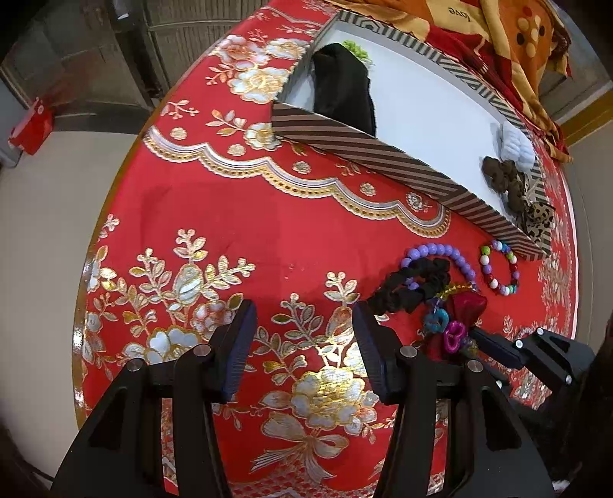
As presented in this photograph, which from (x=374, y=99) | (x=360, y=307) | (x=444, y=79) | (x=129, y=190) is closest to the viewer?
(x=360, y=307)

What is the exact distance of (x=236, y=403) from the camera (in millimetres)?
129

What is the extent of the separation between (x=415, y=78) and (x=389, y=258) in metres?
0.235

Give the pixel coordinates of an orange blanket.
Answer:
(517, 38)

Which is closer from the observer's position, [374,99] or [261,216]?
[261,216]

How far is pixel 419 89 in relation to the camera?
8.09 inches

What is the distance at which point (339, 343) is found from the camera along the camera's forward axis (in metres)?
0.147

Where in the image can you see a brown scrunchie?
(502, 179)

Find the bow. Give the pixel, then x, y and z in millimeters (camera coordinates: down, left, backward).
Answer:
(469, 304), at (40, -123, -141)

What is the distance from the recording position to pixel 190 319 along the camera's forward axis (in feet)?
0.441

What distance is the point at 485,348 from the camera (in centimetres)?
12.9

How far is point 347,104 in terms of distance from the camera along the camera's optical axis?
130 mm

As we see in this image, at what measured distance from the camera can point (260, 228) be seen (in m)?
0.152

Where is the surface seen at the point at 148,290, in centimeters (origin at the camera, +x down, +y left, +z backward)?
(2.6, 10.3, -13.2)

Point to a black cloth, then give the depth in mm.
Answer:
(345, 91), 128 mm

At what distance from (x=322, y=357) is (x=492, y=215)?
0.179 metres

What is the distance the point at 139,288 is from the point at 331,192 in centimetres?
15.0

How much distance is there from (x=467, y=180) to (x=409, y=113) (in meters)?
0.090

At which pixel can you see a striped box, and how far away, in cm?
(364,147), 14.6 cm

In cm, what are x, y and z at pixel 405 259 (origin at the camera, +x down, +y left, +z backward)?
(0.6, -7.3, -15.9)

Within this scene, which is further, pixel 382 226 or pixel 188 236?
pixel 382 226

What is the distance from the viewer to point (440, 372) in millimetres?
68
